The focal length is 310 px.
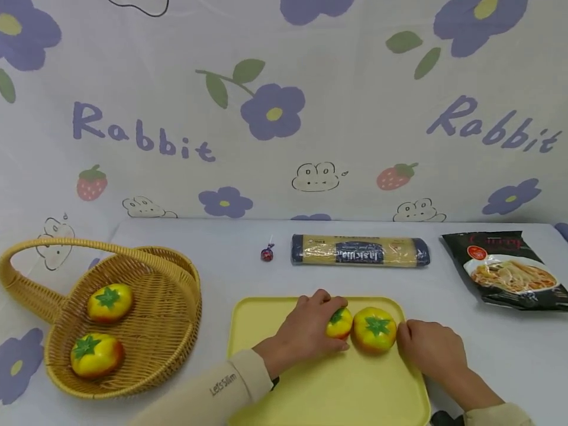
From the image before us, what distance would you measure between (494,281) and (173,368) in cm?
57.2

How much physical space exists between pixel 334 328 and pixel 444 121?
1.383ft

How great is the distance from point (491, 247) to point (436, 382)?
0.317 m

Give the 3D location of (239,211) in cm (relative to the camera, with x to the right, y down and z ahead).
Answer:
(-10.5, -0.4, 72.1)

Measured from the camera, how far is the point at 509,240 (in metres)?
0.635

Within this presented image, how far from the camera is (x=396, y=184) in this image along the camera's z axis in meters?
0.631

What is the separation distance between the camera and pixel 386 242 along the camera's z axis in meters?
0.640

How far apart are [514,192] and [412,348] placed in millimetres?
453

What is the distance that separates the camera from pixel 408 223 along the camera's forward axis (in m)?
0.722

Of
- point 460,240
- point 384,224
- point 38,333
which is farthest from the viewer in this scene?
point 384,224

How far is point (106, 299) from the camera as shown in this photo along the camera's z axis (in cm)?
52.9

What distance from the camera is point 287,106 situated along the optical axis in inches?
19.43

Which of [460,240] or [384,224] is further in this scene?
[384,224]

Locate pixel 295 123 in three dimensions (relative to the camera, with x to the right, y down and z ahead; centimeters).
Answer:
(1.9, -16.7, 51.8)

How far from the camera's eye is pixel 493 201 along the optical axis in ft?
2.247

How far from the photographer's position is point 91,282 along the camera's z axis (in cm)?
56.2

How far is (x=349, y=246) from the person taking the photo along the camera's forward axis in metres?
0.636

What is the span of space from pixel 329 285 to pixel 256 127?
36.7 centimetres

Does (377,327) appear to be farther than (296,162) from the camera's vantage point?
No

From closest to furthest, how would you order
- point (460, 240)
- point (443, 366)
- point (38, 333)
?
1. point (443, 366)
2. point (38, 333)
3. point (460, 240)

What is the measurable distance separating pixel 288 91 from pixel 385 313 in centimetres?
42.3

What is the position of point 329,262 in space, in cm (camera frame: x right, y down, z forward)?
(9.3, 11.1, 62.9)
